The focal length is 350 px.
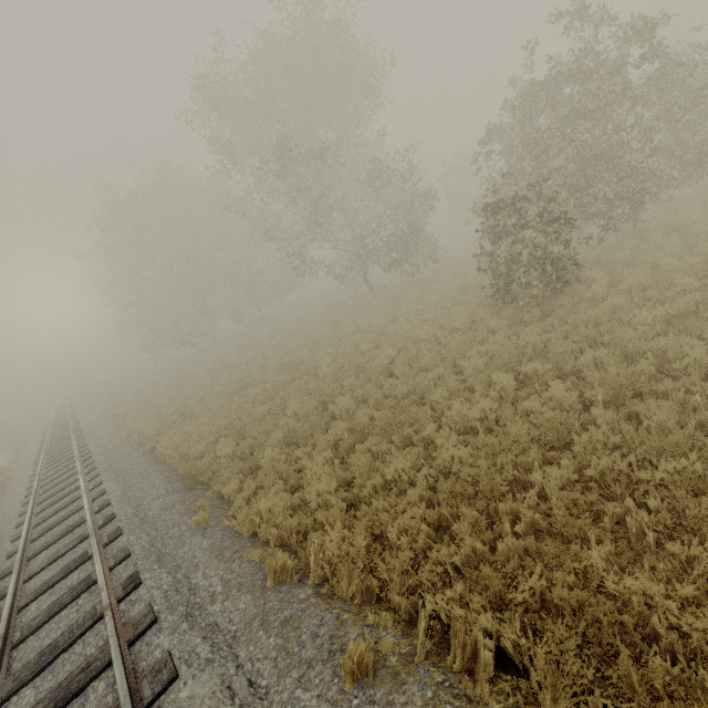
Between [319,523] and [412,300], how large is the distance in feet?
44.5

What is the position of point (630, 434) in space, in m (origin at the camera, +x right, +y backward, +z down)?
(3.93, -5.04, 1.14)

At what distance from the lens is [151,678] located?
425 centimetres

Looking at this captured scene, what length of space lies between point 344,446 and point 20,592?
7.36 m

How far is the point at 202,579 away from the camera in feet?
18.9

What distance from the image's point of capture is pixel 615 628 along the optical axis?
115 inches

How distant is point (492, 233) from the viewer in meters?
11.2

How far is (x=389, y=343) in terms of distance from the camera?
13680 millimetres

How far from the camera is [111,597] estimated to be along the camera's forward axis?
593 centimetres

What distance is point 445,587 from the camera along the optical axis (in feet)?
13.9

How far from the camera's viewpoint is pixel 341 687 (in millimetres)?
3508

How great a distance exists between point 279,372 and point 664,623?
15363mm

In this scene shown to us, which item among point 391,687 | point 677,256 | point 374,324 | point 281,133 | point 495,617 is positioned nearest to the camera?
point 391,687

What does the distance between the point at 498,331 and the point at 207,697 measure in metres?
9.95

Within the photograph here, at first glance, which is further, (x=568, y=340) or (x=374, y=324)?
(x=374, y=324)

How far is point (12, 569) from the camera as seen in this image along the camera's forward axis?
8.57 meters

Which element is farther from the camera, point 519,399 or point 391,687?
point 519,399

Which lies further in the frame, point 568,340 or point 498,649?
point 568,340

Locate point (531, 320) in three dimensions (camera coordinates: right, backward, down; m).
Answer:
(5.07, -10.10, -0.96)

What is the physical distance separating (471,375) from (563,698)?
643 centimetres

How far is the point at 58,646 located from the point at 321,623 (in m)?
4.49

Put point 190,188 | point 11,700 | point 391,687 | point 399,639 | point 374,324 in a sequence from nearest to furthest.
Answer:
point 391,687, point 399,639, point 11,700, point 374,324, point 190,188
